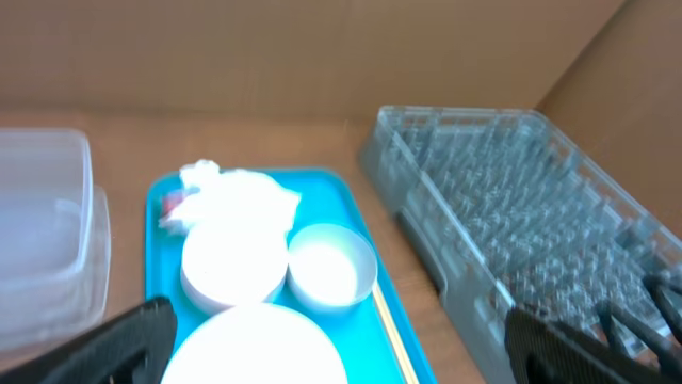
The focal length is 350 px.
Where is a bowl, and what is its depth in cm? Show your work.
Pixel: (333, 257)
Edge pixels: (332, 224), (332, 313)
Size in pixels = 313 - 224 = 89 px
Physical size ≈ 12.0 cm
Depth = focal length * physical size / size in pixels = 350 * 12.0 / 89 = 47.2 cm
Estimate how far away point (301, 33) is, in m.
0.561
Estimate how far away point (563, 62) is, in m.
0.848
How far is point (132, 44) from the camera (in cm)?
48.4
